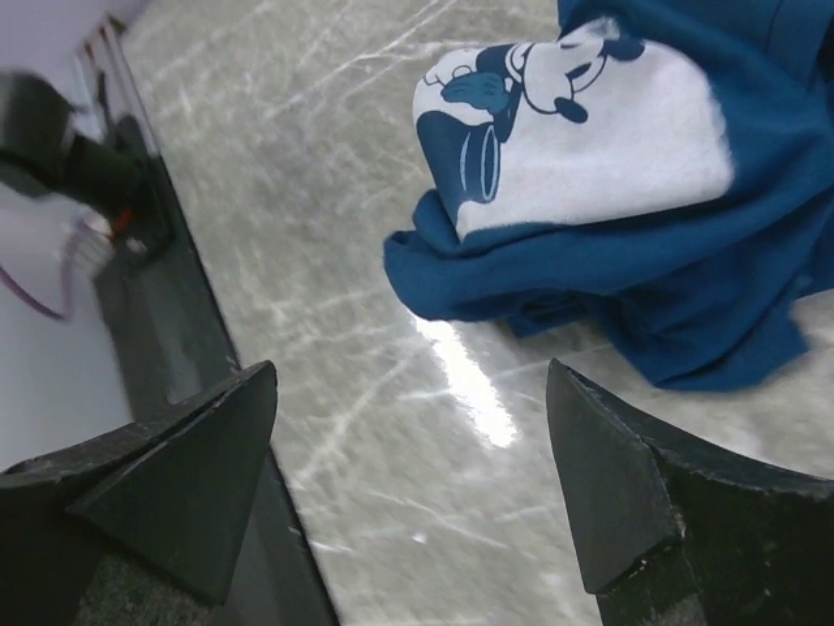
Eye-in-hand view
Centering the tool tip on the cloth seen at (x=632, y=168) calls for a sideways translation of 8.7 centimetres right.
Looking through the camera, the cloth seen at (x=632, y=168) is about 20.6 centimetres away.
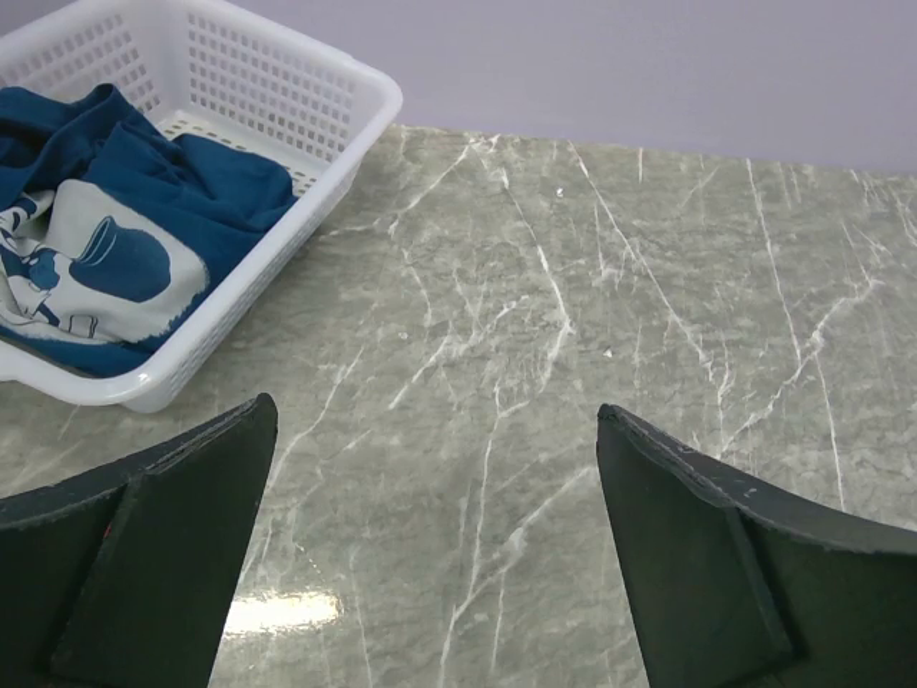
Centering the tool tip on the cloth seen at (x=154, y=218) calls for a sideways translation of 19.9 centimetres left.
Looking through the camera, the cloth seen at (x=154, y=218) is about 37.2 centimetres away.
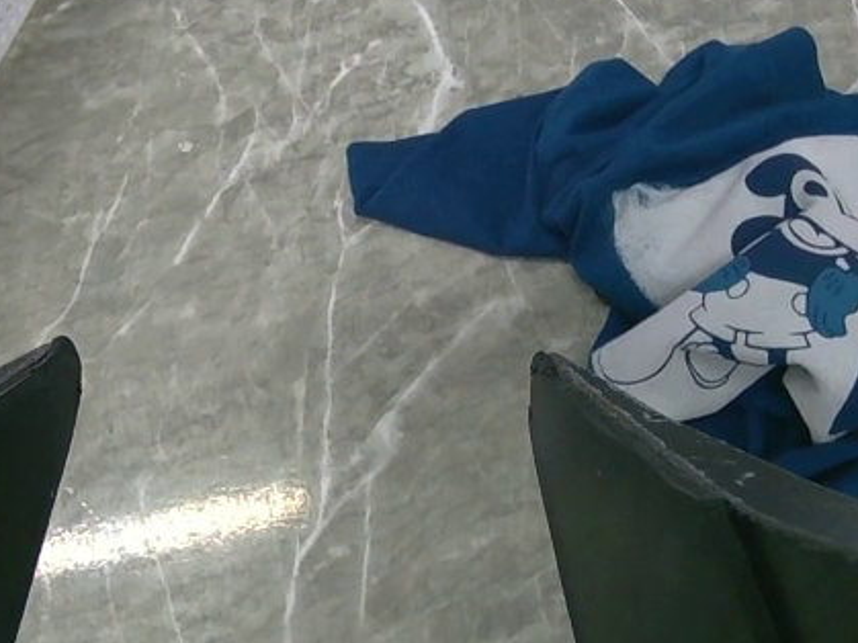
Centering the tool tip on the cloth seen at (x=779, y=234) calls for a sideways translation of 16.7 centimetres right.
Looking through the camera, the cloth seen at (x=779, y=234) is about 28.9 centimetres away.
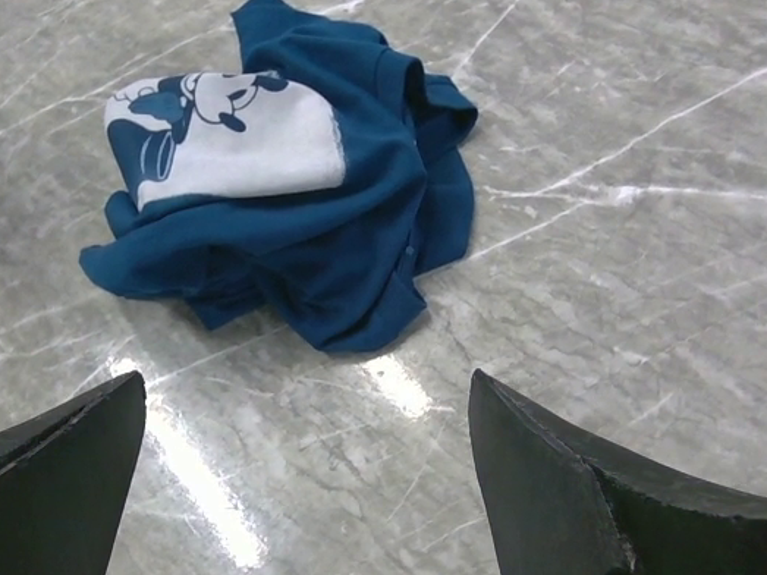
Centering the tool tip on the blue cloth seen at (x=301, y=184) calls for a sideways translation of 0.8 centimetres left.
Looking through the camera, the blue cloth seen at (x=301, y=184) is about 30.0 centimetres away.
